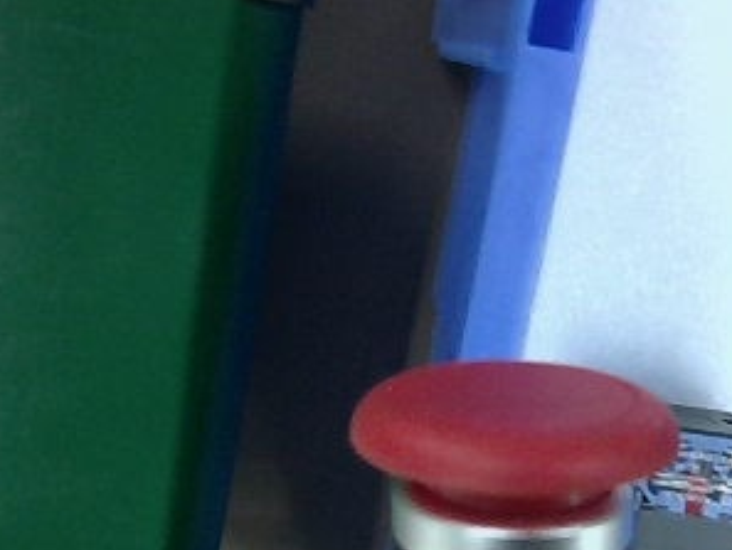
(1) Is it the spot at (257,538) or the spot at (218,482) that's closer to the camera? Answer in a sentence.
Solution: When the spot at (257,538) and the spot at (218,482) are compared by distance to the camera, the closer is the spot at (218,482).
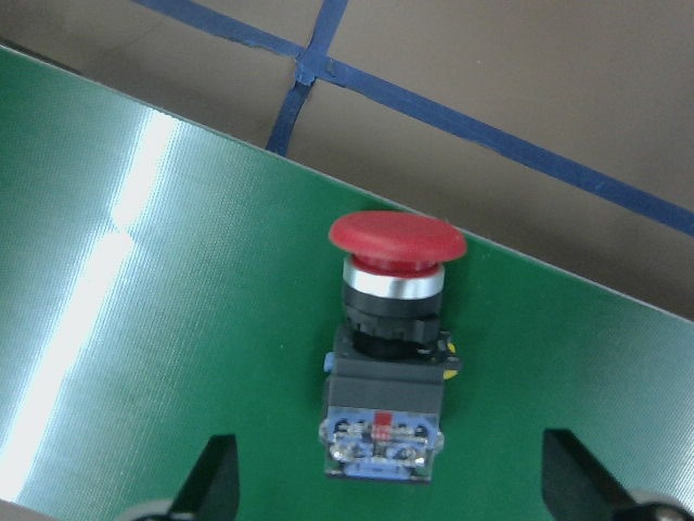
(2) Is it the spot at (3,446) or the spot at (360,386) that's closer to the camera? Answer in a sentence.
Solution: When the spot at (3,446) and the spot at (360,386) are compared by distance to the camera, the closer is the spot at (360,386).
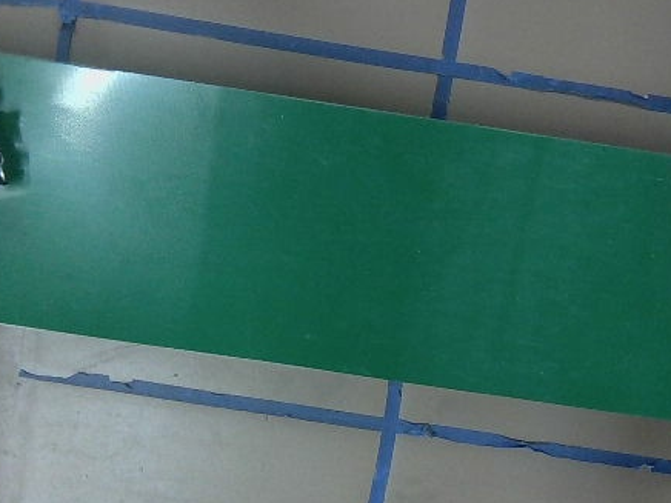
(3) Is it the spot at (502,91) or the spot at (457,382) that's closer to the camera? Answer in a sentence.
Solution: When the spot at (502,91) and the spot at (457,382) are compared by distance to the camera, the closer is the spot at (457,382).
